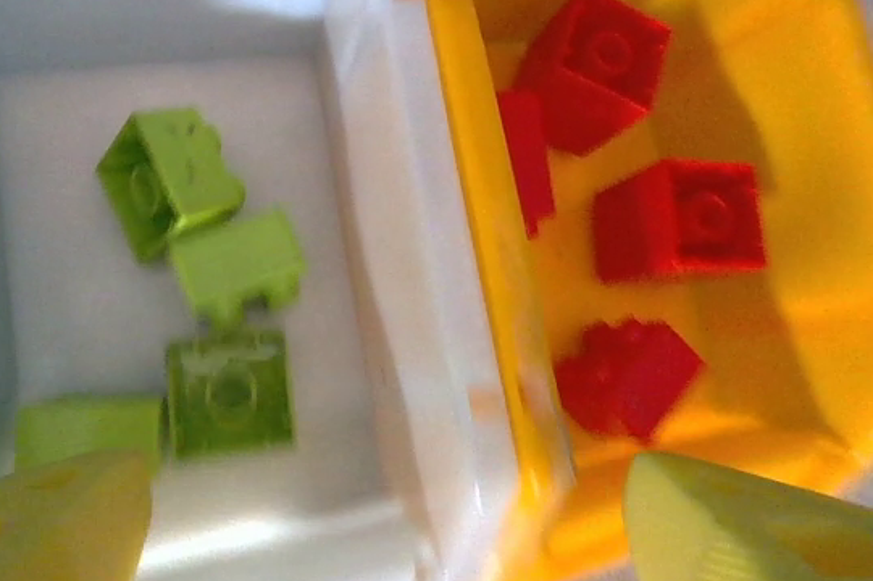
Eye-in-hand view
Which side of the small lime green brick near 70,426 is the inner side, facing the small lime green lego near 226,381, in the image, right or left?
Right.
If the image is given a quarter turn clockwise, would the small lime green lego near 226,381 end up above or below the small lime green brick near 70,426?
Below.
